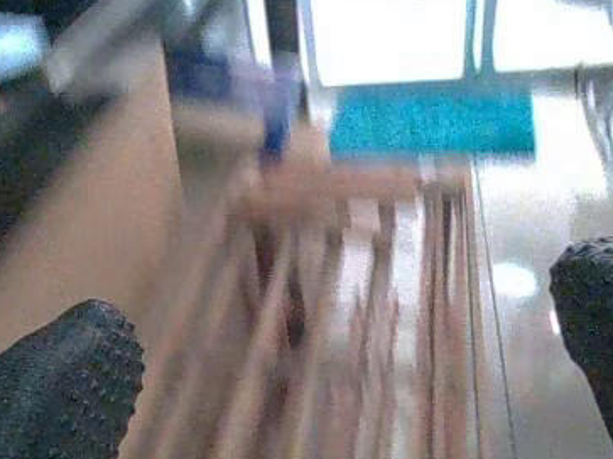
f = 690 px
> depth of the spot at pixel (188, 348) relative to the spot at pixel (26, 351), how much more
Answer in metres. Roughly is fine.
0.46 meters
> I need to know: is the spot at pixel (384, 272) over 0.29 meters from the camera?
yes
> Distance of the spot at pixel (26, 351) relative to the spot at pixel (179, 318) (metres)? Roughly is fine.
0.49 meters
